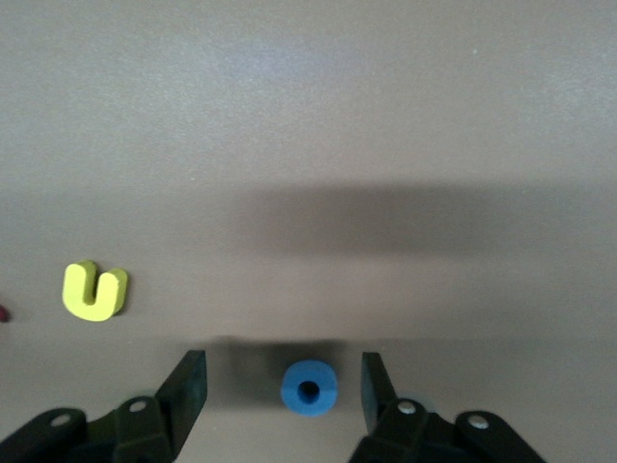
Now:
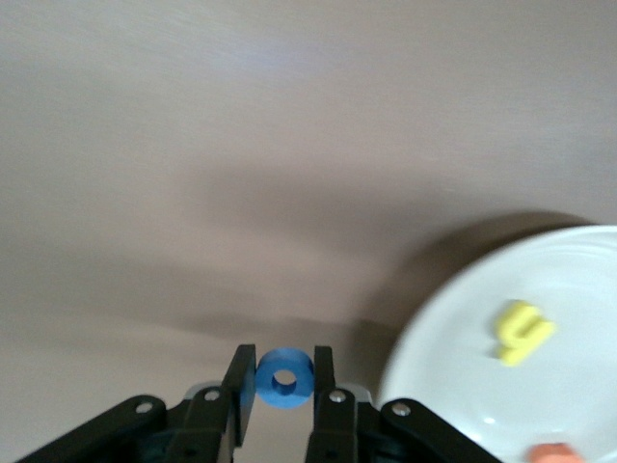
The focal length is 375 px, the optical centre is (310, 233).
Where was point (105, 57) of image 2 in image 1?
[457, 39]
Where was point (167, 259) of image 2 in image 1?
[543, 262]
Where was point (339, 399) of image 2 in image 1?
on the gripper
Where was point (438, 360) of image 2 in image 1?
out of view
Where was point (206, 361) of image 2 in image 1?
[600, 380]
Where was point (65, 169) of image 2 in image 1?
[418, 183]
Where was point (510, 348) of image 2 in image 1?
out of view
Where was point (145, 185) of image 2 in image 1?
[512, 178]
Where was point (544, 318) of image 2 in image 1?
out of view
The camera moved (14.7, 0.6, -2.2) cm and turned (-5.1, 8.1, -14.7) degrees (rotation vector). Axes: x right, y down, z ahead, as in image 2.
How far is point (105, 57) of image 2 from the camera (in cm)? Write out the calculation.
In image 1: (457, 39)
Lens distortion: small
Without the rotation = (457, 39) rotated by (5.1, -8.1, 14.7) degrees = (452, 44)
Disparity in x = 452 - 105 = 347 px
Pixels from centre = 452 - 310 = 142 px
Depth = (focal length · move right - pixels from centre · move ahead) / disparity = (375 · 14.7 - 142 · (-2.2)) / 347 = (5512.5 - (-312.4)) / 347 = 5824.9 / 347 = 16.8 cm
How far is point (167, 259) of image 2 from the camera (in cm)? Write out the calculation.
In image 1: (543, 262)
Lens distortion: small
Without the rotation = (543, 262) rotated by (5.1, -8.1, 14.7) degrees = (464, 275)
Disparity in x = 464 - 167 = 297 px
Pixels from centre = 464 - 310 = 154 px
Depth = (focal length · move right - pixels from centre · move ahead) / disparity = (375 · 14.7 - 154 · (-2.2)) / 297 = (5512.5 - (-338.8)) / 297 = 5851.3 / 297 = 19.7 cm
